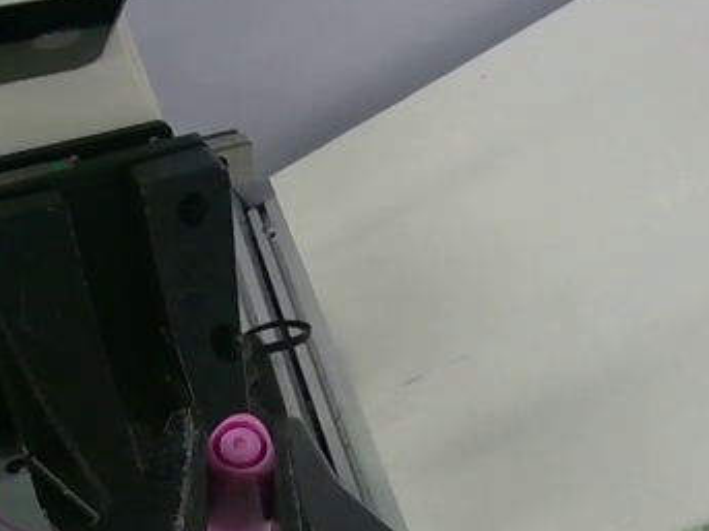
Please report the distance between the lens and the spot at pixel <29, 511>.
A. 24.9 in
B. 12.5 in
A.
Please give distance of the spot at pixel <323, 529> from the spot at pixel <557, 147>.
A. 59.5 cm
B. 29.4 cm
A.
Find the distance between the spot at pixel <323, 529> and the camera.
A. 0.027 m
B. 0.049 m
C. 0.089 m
C.
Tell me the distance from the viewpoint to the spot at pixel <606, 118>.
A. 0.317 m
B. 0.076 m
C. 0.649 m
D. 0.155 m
C.
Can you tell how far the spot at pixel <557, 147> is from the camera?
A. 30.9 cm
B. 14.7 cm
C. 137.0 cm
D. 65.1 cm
D.
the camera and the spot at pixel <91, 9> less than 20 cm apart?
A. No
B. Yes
B.
